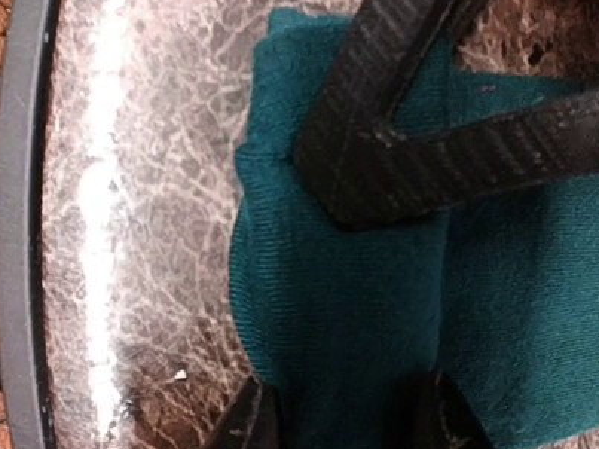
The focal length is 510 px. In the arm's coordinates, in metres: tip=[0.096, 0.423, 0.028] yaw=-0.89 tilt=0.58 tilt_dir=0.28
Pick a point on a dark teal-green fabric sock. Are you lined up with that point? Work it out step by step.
Dark teal-green fabric sock: at (546, 293)
Where the gripper would land: (337, 382)
Error right in the picture ~ 0.047 m
Error up in the picture ~ 0.012 m
Picture right, in the arm's axes = (cos(yaw), sin(yaw)) = (cos(-0.89), sin(-0.89)) = (0.629, -0.777)
Picture up, in the arm's axes = (-sin(yaw), cos(yaw)) = (0.777, 0.629)
Move = error right * picture right + error up * picture up = 0.047 * (0.629, -0.777) + 0.012 * (0.777, 0.629) = (0.039, -0.029) m
Target = tip + move = (0.096, 0.423) + (0.039, -0.029) = (0.135, 0.394) m
Distance to move = sqrt(0.039**2 + (-0.029)**2) = 0.049 m
Lined up (within 0.02 m)? 0.049 >= 0.02, so no
